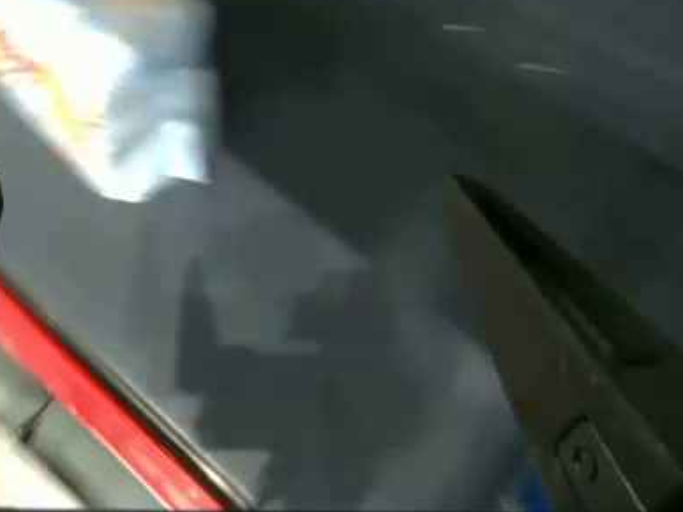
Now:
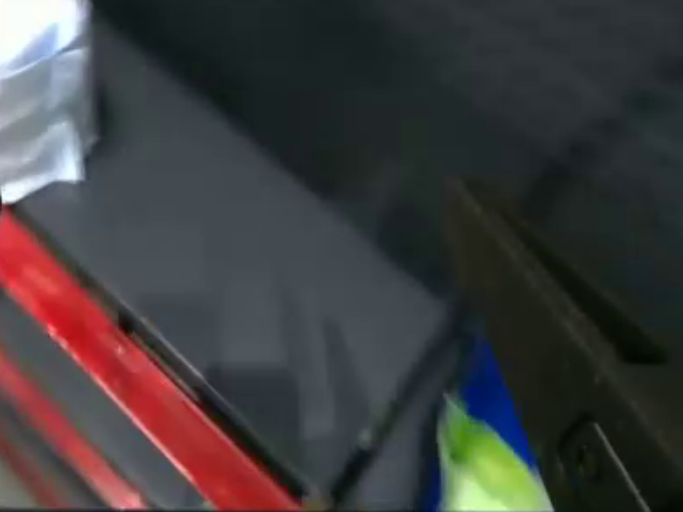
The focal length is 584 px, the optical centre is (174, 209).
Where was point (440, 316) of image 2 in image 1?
[507, 408]
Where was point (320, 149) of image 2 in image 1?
[362, 201]
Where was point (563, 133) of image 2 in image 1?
[674, 150]
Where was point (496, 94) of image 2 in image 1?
[584, 105]
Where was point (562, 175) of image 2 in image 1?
[671, 205]
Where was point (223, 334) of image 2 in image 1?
[253, 443]
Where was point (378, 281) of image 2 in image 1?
[432, 367]
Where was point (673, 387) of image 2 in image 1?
on the gripper
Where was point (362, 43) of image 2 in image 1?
[414, 52]
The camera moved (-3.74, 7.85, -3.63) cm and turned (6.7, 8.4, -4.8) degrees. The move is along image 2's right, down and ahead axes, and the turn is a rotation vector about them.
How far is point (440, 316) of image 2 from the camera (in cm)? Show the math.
In image 1: (507, 408)
Lens distortion: small
With the camera's turn undone = (507, 408) rotated by (-6.7, -8.4, 4.8) degrees = (395, 495)
Shift in y = 495 − 316 = 179 px
Pixels from centre = 495 − 209 = 286 px
Depth = (focal length × move down − pixels from centre × move ahead) ÷ shift = (584 × 7.85 − 286 × (-3.63)) ÷ 179 = (4584.4 − (-1038.18)) ÷ 179 = 5622.58 ÷ 179 = 31.4 cm
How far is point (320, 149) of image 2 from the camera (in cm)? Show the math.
In image 1: (362, 201)
Lens distortion: small
With the camera's turn undone = (362, 201) rotated by (-6.7, -8.4, 4.8) degrees = (269, 280)
Shift in y = 280 − 149 = 131 px
Pixels from centre = 280 − 209 = 71 px
Depth = (focal length × move down − pixels from centre × move ahead) ÷ shift = (584 × 7.85 − 71 × (-3.63)) ÷ 131 = (4584.4 − (-257.73)) ÷ 131 = 4842.13 ÷ 131 = 37.0 cm
